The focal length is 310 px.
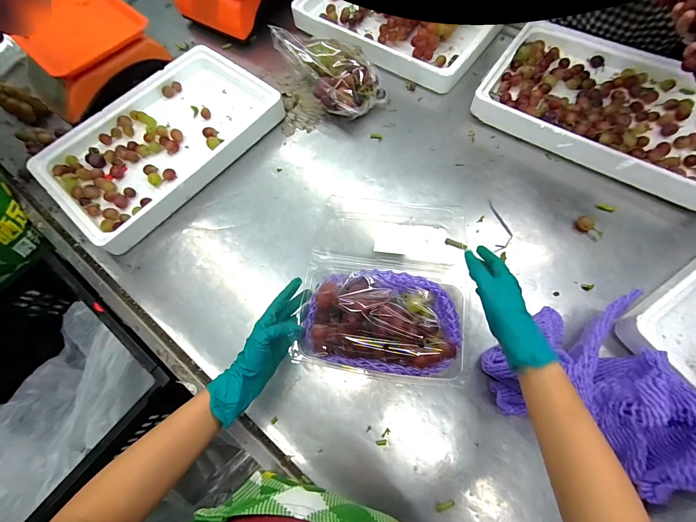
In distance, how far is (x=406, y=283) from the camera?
0.460 meters

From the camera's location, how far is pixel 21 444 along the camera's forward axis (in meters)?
0.646

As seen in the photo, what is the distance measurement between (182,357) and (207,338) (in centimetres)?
5.0

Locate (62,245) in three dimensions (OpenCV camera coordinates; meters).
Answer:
(-0.573, -0.031, 0.619)

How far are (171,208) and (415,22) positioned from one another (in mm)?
729

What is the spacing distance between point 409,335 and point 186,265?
0.442 m

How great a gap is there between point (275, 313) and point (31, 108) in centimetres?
88.2

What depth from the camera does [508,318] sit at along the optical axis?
34.8 cm

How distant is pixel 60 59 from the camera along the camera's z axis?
689 millimetres

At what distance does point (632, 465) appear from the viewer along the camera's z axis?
0.376m

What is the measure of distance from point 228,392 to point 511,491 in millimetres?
418

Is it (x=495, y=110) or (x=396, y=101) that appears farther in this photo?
(x=396, y=101)

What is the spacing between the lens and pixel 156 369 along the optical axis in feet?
1.655

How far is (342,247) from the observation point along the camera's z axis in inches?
23.30

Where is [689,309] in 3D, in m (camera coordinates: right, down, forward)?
(0.549, 0.078, 0.497)

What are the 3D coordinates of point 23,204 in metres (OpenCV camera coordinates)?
(-0.680, -0.119, 0.647)

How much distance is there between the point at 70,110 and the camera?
735 mm

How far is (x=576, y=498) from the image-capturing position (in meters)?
0.260

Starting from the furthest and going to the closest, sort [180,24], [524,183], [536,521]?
[180,24], [524,183], [536,521]

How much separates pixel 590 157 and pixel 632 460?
53.1 centimetres

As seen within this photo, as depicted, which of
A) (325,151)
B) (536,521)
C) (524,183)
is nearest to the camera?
(536,521)

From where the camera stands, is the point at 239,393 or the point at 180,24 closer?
the point at 239,393

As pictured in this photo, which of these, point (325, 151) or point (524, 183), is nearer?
point (524, 183)
